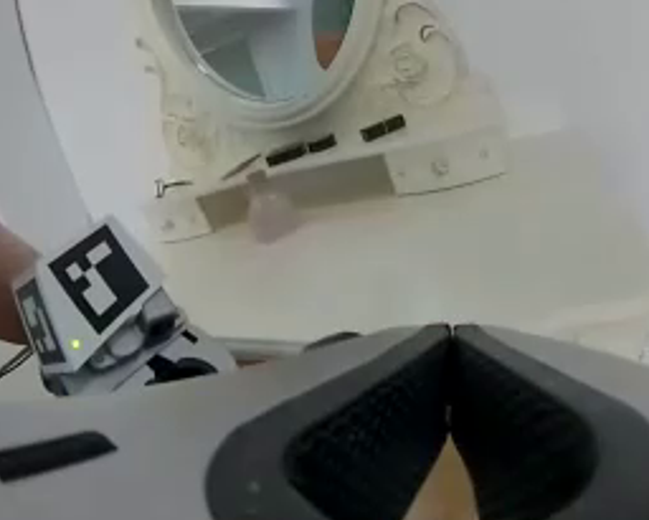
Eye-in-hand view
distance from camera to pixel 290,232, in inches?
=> 25.8 in
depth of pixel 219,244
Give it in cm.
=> 73.7 cm
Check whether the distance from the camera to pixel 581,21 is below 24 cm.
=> no
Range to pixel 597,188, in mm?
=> 382 mm
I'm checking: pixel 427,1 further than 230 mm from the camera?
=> yes
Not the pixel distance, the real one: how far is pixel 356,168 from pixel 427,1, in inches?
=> 12.1 in
